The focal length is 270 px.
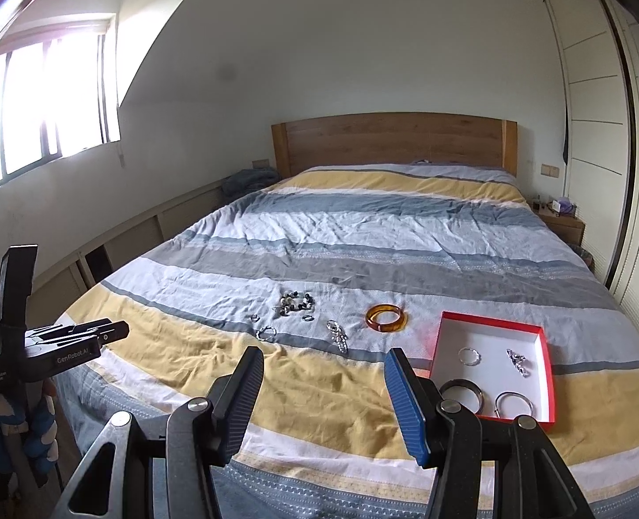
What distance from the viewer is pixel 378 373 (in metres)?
0.394

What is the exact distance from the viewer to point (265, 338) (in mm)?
495

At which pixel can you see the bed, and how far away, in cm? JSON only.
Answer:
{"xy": [406, 229], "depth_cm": 93.8}

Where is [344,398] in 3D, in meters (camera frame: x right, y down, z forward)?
(0.036, 0.201, 0.359)

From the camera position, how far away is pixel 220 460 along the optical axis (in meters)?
0.058

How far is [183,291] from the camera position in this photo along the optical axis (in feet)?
2.248

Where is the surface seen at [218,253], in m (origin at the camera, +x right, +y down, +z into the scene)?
(-0.352, -0.026, 0.907)

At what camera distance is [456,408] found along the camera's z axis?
0.230 feet

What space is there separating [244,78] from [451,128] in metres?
1.719

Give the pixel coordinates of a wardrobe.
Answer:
[604, 137]

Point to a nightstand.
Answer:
(560, 218)

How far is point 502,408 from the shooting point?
287 mm

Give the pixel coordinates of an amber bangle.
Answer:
(386,317)

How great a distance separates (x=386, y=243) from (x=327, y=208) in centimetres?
48.6

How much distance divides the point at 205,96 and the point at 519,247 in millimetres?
2295

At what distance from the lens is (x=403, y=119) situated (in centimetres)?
167.9

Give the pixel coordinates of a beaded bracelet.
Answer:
(296, 300)

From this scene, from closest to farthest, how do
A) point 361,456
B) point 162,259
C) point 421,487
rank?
1. point 421,487
2. point 361,456
3. point 162,259

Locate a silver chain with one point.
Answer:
[337, 334]

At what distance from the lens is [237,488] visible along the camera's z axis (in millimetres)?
229

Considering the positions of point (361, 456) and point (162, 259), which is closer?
point (361, 456)

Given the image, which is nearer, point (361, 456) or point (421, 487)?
point (421, 487)

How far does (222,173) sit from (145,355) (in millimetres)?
2001
